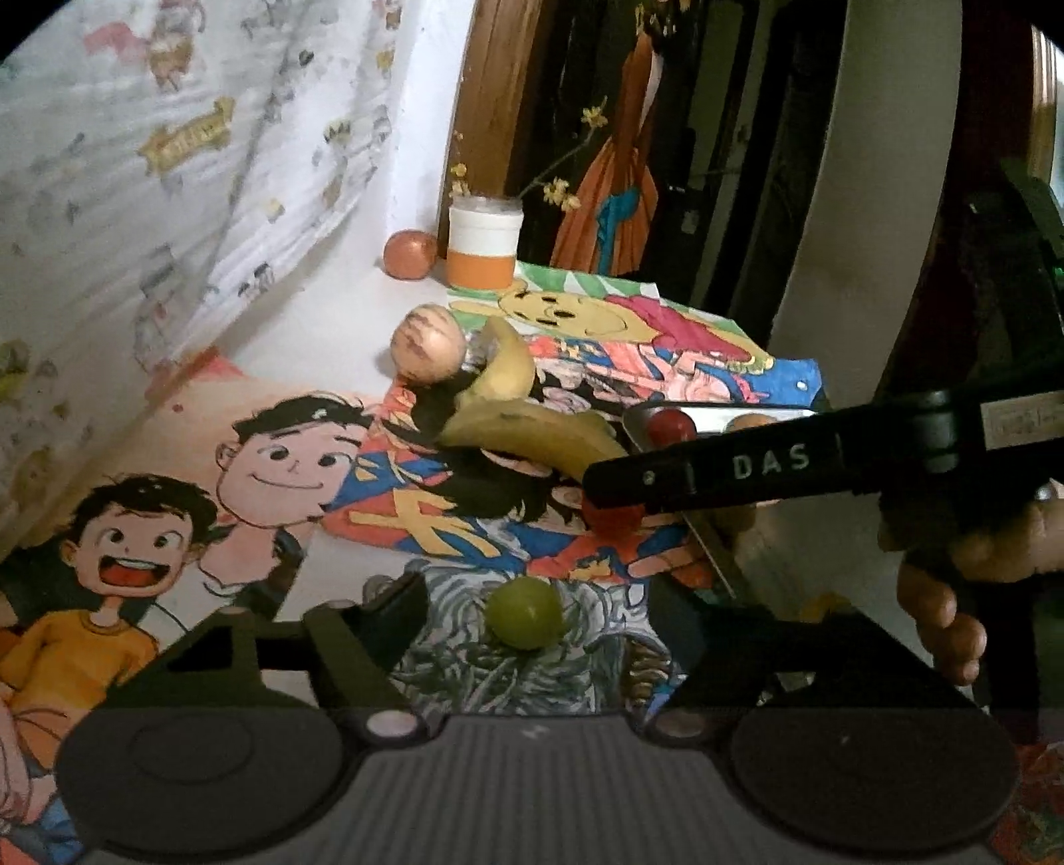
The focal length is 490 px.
How wide is the green grape @ (x=524, y=611), so I know how far to open the claw, in cm? Answer in JSON.
Answer:
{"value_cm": 2.8}
How far is the green grape @ (x=524, y=611) from where the picture was taken, in cm? Answer in JSON.
Answer:
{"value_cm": 16.4}
